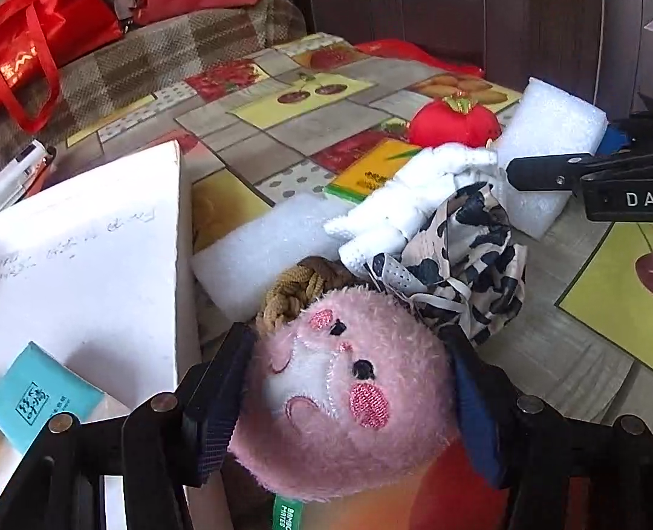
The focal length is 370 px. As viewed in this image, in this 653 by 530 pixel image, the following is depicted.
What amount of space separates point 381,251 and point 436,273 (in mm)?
26

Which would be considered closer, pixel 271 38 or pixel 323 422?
pixel 323 422

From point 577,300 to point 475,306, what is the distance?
81 mm

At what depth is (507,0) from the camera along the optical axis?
48.9cm

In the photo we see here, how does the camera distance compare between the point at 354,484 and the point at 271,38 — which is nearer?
the point at 354,484

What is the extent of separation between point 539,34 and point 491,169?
45.7cm

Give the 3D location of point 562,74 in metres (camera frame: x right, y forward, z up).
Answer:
(0.343, 0.412, 0.275)

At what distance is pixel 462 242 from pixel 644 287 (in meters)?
0.133

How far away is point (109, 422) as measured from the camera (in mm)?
75

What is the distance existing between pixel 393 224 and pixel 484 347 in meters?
0.070

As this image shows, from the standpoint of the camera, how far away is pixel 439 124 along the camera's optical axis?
0.232m

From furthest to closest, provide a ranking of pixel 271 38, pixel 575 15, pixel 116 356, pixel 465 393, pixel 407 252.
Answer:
pixel 271 38 → pixel 575 15 → pixel 116 356 → pixel 407 252 → pixel 465 393

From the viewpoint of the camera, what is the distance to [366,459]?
0.283ft

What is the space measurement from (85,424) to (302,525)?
0.084 meters

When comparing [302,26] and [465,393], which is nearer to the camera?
[465,393]

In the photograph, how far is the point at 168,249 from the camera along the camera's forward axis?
0.235m

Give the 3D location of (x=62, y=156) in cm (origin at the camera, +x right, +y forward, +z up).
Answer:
(-37.9, 41.7, 14.7)

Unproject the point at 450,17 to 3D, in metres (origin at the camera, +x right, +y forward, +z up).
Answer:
(0.257, 0.628, 0.521)

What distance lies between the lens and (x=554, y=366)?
139mm

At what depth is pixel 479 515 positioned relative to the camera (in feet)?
0.339

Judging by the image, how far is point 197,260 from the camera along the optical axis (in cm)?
19.9

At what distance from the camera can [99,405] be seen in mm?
124

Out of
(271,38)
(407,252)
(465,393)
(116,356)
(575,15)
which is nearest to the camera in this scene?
(465,393)
